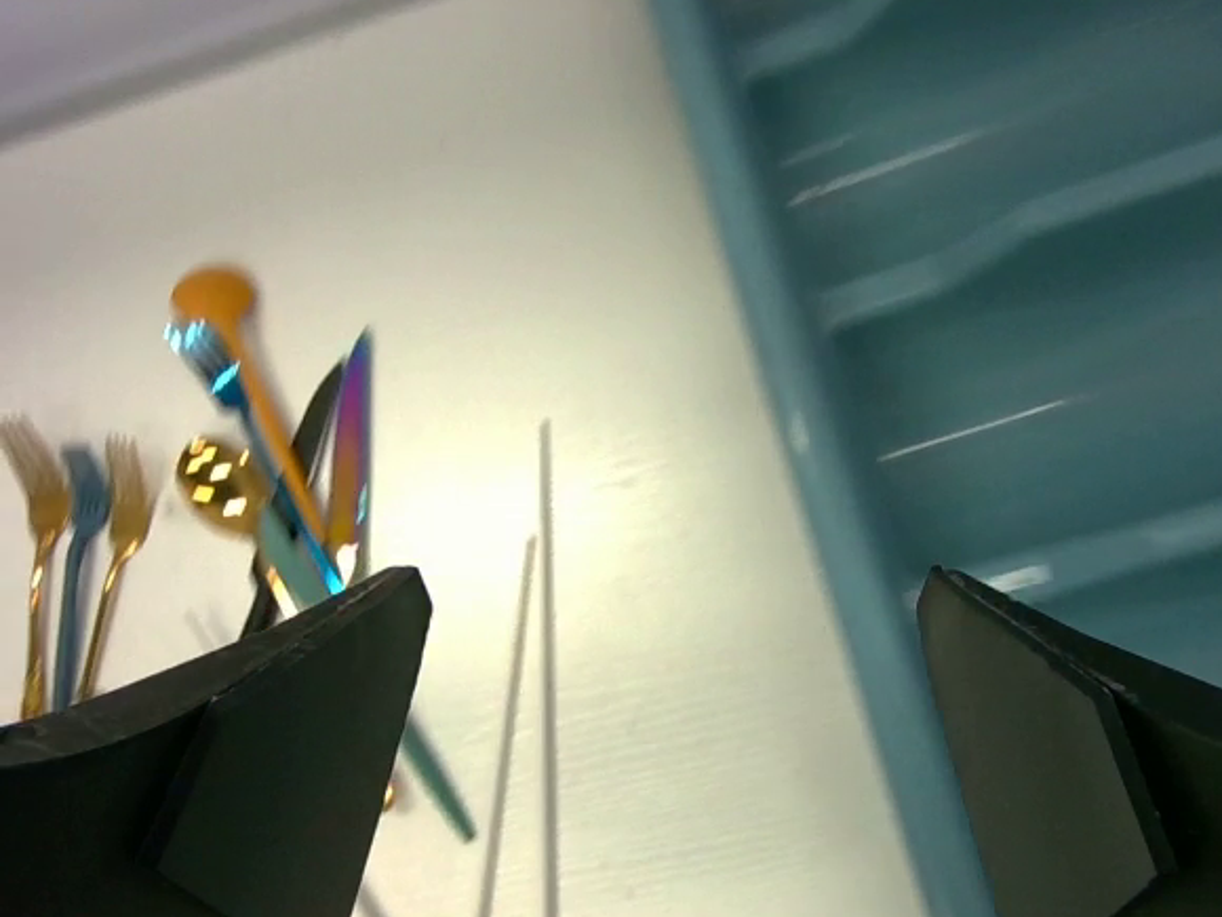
true width of the gold spoon at column 222, row 485 (cm): 5.1
measured depth of the blue fork at column 91, row 496 (cm): 44.7
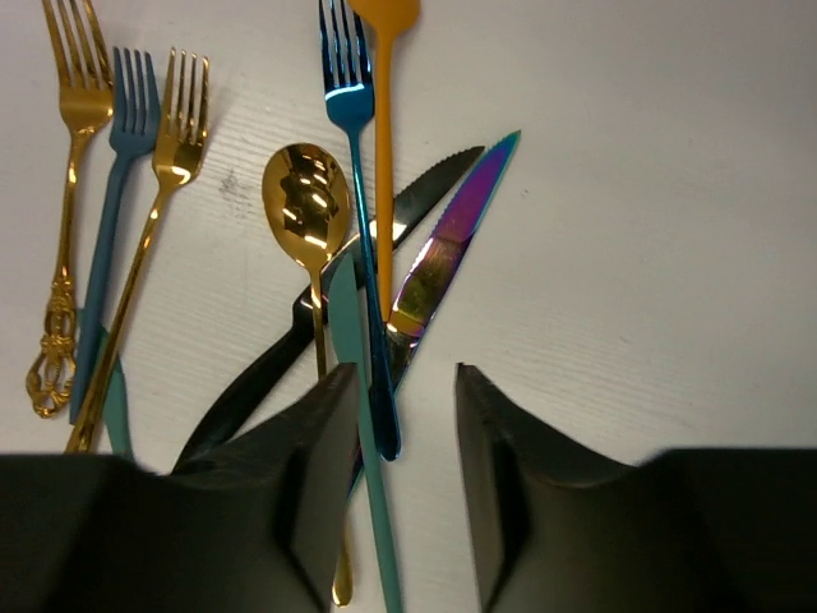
measured depth of the blue fork at column 137, row 111 (cm): 24.0
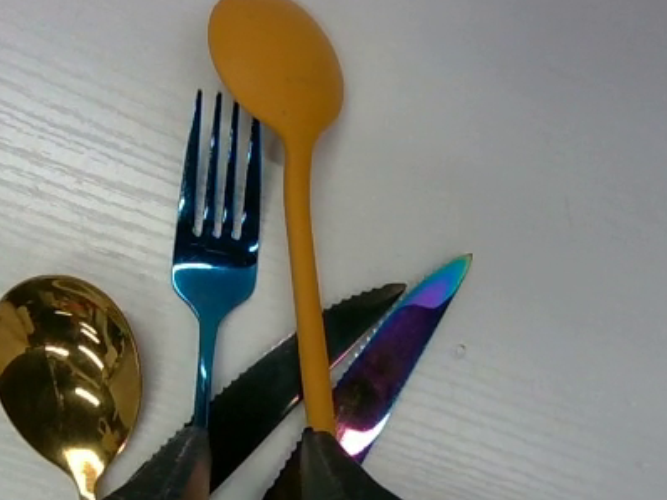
measured depth of the gold spoon at column 59, row 338 (cm): 16.4
